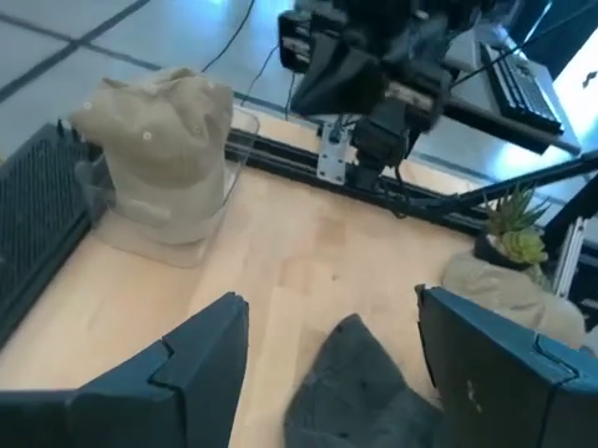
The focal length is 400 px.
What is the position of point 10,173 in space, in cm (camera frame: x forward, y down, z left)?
(52.3, -6.7, 38.1)

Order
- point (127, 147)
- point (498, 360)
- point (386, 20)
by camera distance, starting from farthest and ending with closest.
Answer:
point (127, 147) > point (386, 20) > point (498, 360)

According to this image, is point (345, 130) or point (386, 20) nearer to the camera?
point (386, 20)

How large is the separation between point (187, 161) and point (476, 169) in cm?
237.2

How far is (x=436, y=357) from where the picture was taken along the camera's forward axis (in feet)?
0.31

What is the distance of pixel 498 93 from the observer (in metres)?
1.08

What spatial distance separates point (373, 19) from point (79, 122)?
0.30 metres

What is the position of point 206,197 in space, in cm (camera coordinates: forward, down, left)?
(48.9, -3.2, 11.3)

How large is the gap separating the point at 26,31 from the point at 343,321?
2829 mm

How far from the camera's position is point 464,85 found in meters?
1.09

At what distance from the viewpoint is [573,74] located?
454.6 cm

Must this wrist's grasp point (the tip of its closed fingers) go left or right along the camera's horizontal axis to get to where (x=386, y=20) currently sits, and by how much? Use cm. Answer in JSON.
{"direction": "right", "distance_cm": 6.6}

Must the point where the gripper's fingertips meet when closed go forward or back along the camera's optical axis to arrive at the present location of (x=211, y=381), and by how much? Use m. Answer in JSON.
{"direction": "back", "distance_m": 0.037}

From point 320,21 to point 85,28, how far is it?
111.56 inches

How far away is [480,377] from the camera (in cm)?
7.7

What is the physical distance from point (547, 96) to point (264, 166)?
938 millimetres

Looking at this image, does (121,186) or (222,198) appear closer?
(121,186)

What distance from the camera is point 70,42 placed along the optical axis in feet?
7.95

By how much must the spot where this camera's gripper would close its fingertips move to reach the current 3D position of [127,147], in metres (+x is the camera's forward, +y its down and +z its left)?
(0.305, -0.099, 0.186)

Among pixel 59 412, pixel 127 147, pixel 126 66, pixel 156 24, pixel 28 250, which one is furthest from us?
pixel 156 24

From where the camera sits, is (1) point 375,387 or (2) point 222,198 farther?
(2) point 222,198

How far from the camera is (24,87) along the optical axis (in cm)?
202.1

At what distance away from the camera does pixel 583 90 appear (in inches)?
166.70

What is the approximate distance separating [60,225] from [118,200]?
9.7 centimetres

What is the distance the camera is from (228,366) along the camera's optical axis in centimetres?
8.4

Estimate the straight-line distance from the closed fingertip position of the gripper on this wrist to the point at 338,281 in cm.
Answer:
48.0

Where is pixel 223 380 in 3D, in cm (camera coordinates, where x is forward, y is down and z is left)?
(8.0, 3.1, 1.5)
